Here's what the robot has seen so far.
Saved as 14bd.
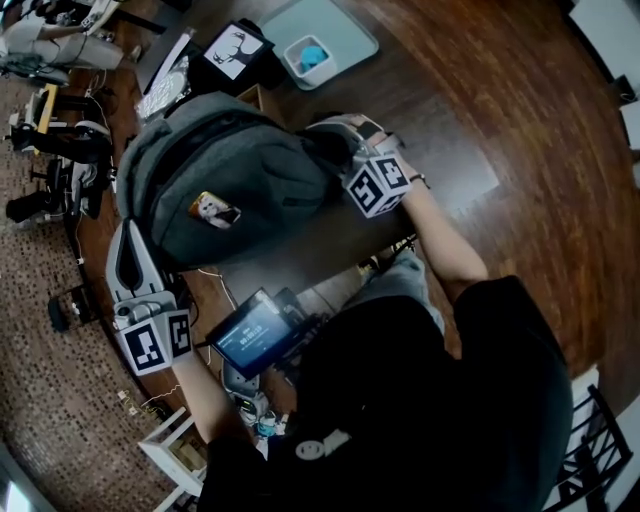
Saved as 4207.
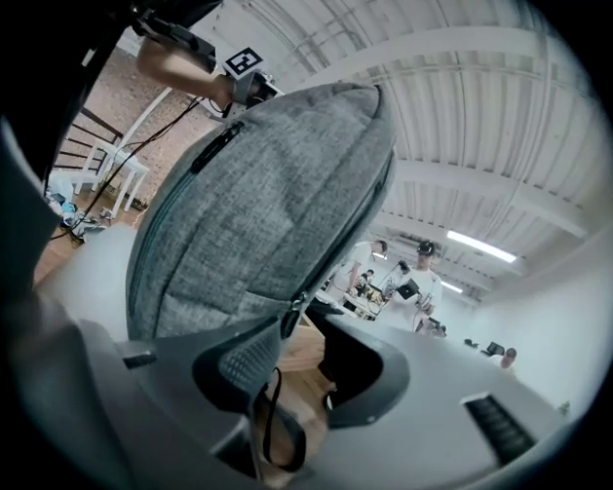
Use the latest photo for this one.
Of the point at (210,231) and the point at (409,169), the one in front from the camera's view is the point at (210,231).
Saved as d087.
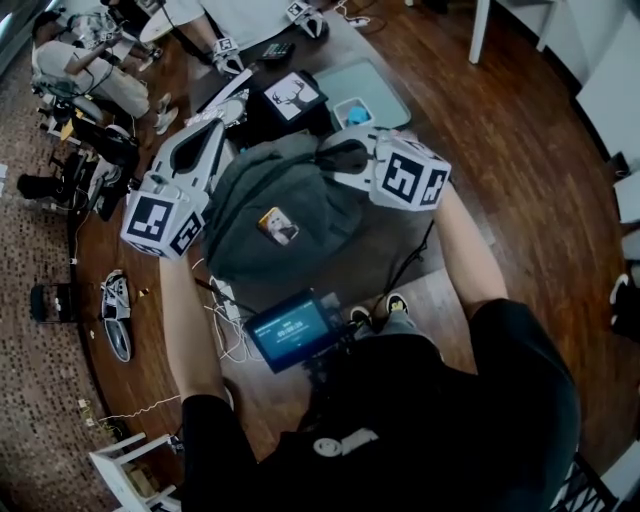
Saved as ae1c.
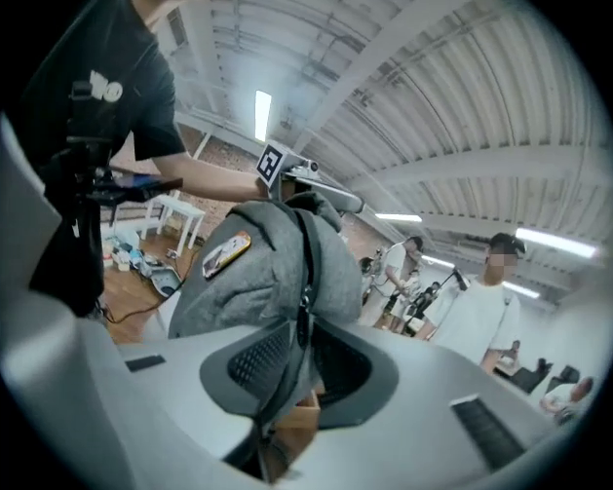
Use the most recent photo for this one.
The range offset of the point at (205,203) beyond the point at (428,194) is 16.7 in.
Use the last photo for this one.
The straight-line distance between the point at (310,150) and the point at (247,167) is 58.8 in.
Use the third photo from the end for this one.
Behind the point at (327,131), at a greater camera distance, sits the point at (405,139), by 55.9 in.
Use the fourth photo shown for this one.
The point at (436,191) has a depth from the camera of 83.8 in.
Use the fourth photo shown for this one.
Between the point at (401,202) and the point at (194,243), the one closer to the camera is the point at (194,243).
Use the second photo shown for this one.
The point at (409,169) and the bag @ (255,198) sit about 98.8 in from each other.
